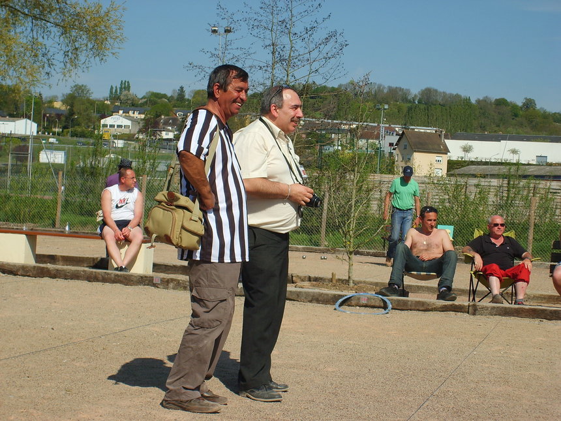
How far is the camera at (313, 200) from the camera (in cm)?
705.0
